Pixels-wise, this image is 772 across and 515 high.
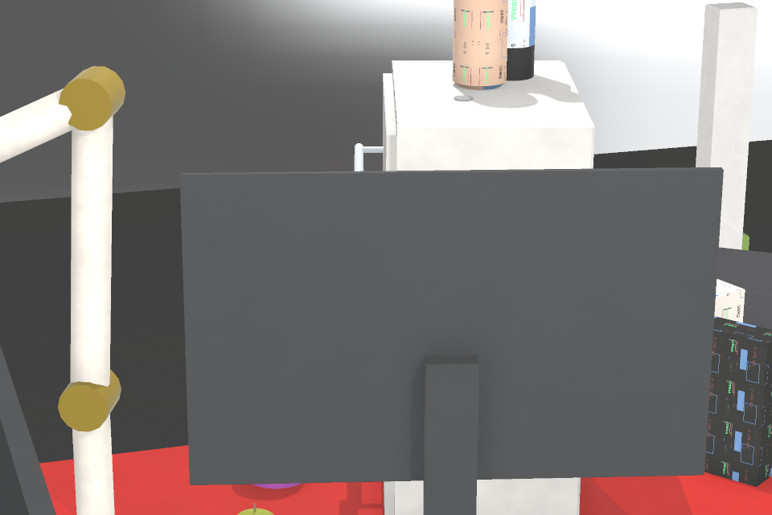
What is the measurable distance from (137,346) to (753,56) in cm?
193.0

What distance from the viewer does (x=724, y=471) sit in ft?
7.673

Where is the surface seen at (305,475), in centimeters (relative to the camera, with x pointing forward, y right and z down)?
(200.5, -8.7, 23.3)

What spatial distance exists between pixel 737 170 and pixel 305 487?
2.614m

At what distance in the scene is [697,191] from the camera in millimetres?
1929

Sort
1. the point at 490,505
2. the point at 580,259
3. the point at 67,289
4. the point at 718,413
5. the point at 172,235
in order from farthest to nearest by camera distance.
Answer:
the point at 172,235 → the point at 67,289 → the point at 718,413 → the point at 490,505 → the point at 580,259

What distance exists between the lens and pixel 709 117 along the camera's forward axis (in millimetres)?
4636

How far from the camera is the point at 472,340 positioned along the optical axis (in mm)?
1967

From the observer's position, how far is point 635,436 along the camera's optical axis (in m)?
2.012

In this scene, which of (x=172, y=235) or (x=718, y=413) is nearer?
(x=718, y=413)

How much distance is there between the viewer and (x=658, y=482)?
232.9 cm

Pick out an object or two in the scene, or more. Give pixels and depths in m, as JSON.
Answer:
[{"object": "box", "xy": [740, 403], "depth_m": 2.301}]

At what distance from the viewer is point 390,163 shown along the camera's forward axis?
81.12 inches

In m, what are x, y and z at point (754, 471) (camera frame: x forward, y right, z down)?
(2.312, 0.456, 0.264)

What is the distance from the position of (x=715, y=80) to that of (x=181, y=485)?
8.566 ft

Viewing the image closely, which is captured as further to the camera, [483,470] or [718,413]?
[718,413]

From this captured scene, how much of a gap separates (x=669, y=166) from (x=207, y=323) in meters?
5.424

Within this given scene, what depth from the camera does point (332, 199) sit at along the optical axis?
1.910m
